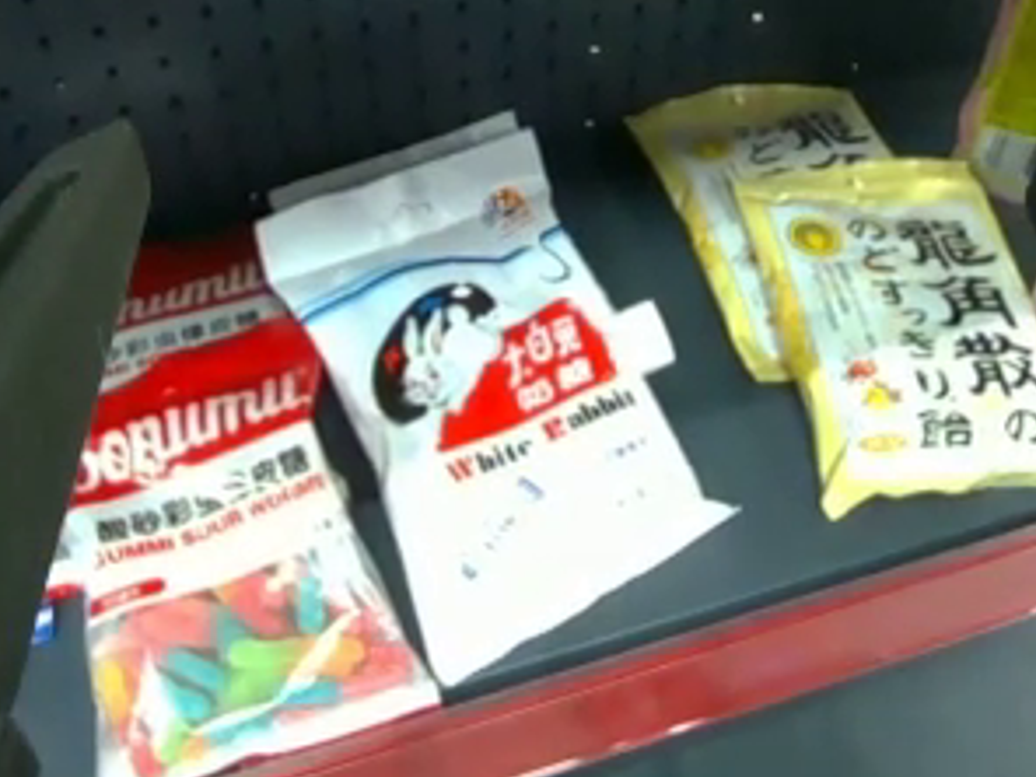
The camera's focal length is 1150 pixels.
[request] How broad is the white candy bag @ (428, 274)? No need to be exact. Don't use digits.
[reply] five inches
[request] Estimate the physical length of the white candy bag @ (428, 274) from the picture. No need to be exact. Don't use digits.
[reply] eight inches
[request] please estimate depth for the white candy bag @ (428, 274)
No need to be exact. Don't use digits.
[reply] twenty-one inches
